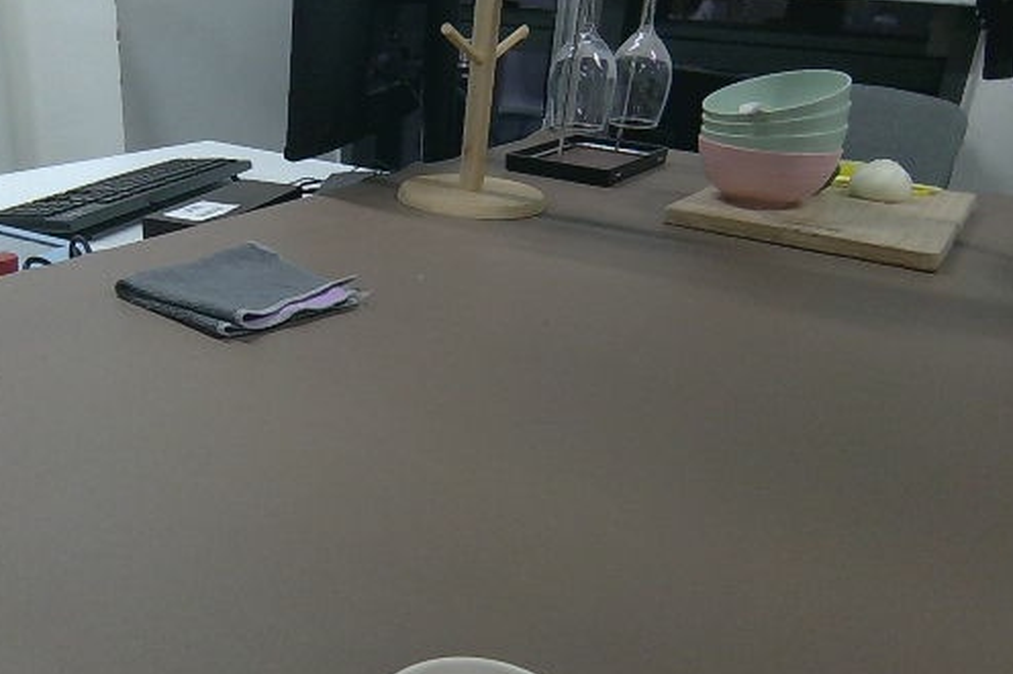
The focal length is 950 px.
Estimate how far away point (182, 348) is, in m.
0.567
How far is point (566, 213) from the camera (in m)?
0.936
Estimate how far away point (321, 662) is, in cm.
31.6
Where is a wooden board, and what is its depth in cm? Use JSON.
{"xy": [911, 235], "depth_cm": 84.0}
